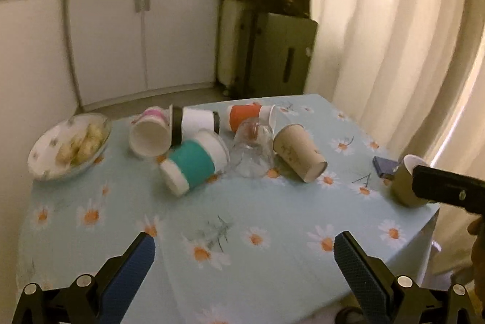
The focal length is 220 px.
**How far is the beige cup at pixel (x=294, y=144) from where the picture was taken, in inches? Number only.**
14.3

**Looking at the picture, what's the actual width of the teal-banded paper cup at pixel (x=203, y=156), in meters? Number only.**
0.065

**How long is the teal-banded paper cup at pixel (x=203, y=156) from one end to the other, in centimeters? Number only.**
10.1

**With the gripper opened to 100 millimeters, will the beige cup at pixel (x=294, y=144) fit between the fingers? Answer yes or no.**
Yes.

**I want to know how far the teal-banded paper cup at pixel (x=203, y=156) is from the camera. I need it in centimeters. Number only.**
31.3

